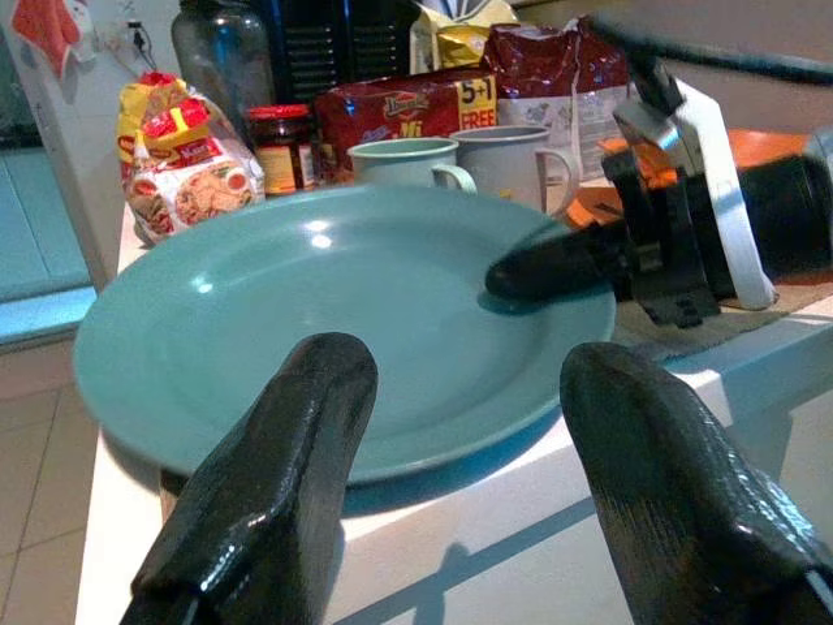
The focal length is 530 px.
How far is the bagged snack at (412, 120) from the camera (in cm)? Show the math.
Physical size ~ 17.7 cm
Edge pixels: (322, 136), (495, 107)
Size in pixels = sqrt((495 - 322)**2 + (136 - 107)**2) = 175 px
Depth = focal length * physical size / size in pixels = 530 * 17.7 / 175 = 53.6 cm
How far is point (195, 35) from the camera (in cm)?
51.1
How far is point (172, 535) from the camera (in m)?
0.058
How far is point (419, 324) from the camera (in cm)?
25.7
